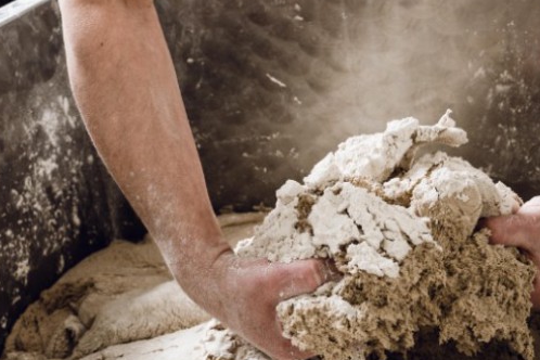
| sensor-to-lump of dough seen at [397, 256] distance | 91.6 centimetres |
